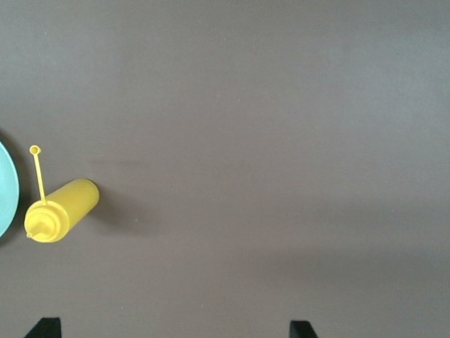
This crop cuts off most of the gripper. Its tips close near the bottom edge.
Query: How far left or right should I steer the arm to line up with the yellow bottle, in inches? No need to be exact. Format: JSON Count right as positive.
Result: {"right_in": -6}
